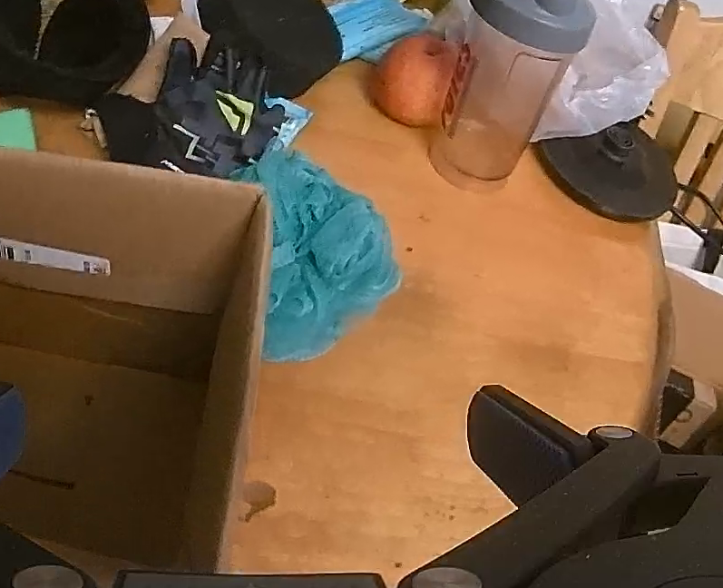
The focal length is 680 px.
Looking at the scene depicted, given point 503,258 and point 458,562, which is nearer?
point 458,562

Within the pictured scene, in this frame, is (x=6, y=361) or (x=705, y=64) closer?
(x=6, y=361)

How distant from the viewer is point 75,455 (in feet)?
1.082

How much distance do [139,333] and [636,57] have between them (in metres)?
0.484

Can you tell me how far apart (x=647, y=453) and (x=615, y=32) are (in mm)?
567

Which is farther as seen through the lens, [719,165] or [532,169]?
[719,165]

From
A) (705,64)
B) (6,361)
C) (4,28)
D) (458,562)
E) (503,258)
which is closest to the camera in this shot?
(458,562)

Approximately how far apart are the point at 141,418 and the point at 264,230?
6.38 inches

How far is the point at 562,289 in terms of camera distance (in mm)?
497

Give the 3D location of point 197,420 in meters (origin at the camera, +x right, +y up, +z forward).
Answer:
(-0.087, -0.069, 0.357)

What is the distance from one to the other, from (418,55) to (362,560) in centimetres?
38.0

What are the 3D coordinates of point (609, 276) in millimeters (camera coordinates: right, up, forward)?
(197, 10, 515)

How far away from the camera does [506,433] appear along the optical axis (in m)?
0.131

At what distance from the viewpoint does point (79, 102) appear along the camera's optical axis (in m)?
0.447

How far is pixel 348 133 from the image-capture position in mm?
539

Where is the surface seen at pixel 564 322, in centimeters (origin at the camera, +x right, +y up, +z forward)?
(14.7, -2.2, 47.8)

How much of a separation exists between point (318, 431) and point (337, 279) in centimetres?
9.3

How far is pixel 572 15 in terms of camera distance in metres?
0.403

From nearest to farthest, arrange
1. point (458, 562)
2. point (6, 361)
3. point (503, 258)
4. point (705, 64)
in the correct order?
1. point (458, 562)
2. point (6, 361)
3. point (503, 258)
4. point (705, 64)

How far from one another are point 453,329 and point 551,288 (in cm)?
9.4

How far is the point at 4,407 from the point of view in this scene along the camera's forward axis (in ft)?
0.387

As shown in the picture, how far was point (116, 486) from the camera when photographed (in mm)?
326

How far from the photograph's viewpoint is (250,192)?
25.7 centimetres
